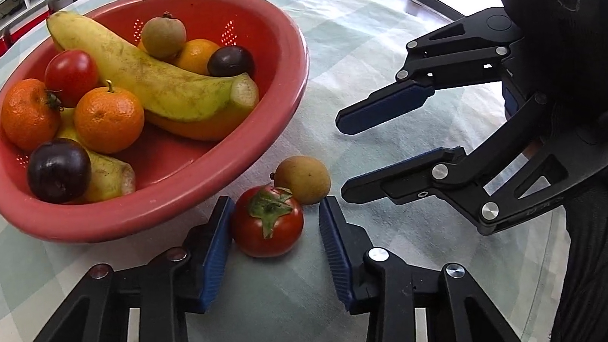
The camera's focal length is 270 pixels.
[INFO] distance camera to the brown round fruit near column 304, row 176: 12.2 centimetres
[INFO] the banana near column 173, row 93 range from camera: 13.7 centimetres
[INFO] the red tomato near column 266, row 225 width: 3.0 centimetres
[INFO] closest to lens, the red bowl near column 159, row 166 or the red tomato near column 266, row 225: the red tomato
